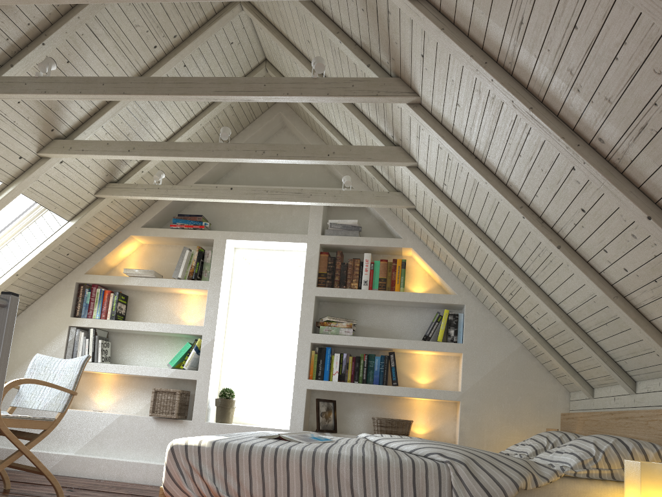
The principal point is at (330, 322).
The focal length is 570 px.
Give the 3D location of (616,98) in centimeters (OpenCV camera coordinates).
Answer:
(70, -55, 139)

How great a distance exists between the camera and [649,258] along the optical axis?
1.79 metres

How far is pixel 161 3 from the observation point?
2.94 meters

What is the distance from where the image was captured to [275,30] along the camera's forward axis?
3174 millimetres

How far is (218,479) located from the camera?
6.58 feet

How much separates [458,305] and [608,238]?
6.66 ft

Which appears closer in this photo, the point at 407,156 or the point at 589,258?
the point at 589,258

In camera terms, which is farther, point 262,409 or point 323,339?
point 262,409

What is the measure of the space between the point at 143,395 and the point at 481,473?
305cm

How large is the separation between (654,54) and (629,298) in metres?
1.09

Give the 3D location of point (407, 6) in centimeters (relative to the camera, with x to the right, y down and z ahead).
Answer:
(24, -100, 179)

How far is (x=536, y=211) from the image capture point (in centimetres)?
220

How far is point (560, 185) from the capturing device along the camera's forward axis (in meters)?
1.91

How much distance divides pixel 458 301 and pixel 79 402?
292cm

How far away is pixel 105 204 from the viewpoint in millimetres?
3857

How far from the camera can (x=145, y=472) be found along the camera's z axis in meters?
3.88

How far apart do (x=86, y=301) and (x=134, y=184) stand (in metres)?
1.06

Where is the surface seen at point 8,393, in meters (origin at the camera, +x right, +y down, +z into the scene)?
(-2.37, 0.52, 4.19)

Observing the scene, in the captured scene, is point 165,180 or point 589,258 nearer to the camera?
point 589,258

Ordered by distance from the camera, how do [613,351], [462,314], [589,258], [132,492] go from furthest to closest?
[462,314] → [132,492] → [613,351] → [589,258]

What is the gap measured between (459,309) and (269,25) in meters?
2.18

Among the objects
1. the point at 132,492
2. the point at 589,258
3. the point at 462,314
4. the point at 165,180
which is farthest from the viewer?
the point at 165,180

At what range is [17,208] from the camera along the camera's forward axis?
3.78 m
